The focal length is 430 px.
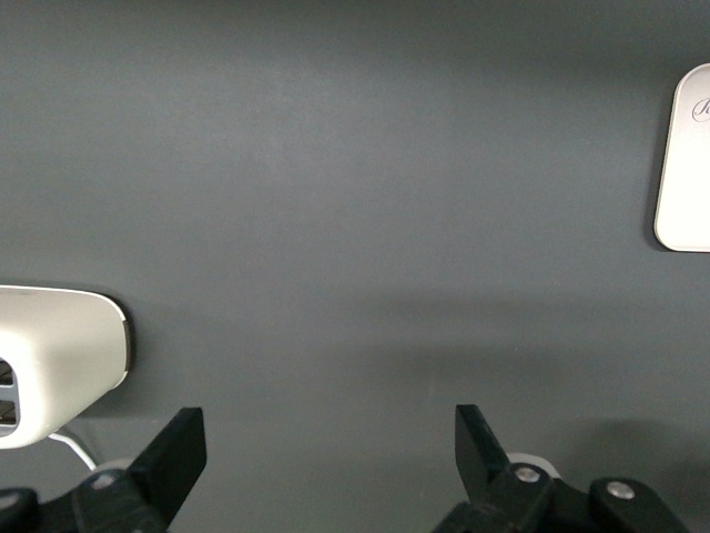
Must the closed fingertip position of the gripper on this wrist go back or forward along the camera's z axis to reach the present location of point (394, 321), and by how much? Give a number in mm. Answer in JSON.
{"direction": "forward", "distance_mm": 403}

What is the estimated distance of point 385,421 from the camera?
0.59 m

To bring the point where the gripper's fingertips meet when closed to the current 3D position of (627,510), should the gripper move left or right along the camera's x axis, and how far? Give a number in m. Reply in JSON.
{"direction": "right", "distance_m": 0.067}

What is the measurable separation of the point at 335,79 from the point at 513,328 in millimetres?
387

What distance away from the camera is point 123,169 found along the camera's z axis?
0.54 meters

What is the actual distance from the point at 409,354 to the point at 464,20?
41.7 cm

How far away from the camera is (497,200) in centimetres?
53.8

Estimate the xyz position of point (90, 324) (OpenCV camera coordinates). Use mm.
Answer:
(-317, 63, 505)

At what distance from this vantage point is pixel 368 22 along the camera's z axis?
0.50 meters

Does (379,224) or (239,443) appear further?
(239,443)

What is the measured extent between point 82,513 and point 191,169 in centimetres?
49.7

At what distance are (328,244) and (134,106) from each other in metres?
0.29

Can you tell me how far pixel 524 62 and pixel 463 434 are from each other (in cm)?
50.4

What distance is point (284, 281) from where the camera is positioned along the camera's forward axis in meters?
0.56

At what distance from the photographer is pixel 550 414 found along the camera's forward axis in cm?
59.0

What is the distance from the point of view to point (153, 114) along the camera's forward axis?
0.52 meters

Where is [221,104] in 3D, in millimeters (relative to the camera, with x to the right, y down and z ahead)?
(-167, -202, 520)

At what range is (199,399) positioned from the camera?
1.937 feet

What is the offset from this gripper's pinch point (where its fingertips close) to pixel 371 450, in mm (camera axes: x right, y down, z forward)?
(28, 189, 438)

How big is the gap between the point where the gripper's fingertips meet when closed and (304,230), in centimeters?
40.4

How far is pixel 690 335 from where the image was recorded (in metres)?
0.57

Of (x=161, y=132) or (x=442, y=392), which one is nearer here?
(x=161, y=132)

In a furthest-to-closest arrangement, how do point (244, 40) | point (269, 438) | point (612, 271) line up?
point (269, 438)
point (612, 271)
point (244, 40)

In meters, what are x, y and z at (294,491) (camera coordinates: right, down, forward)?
(-0.092, 0.316, 0.615)

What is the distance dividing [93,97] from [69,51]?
0.06 meters

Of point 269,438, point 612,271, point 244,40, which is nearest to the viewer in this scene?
point 244,40

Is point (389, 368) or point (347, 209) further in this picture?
point (389, 368)
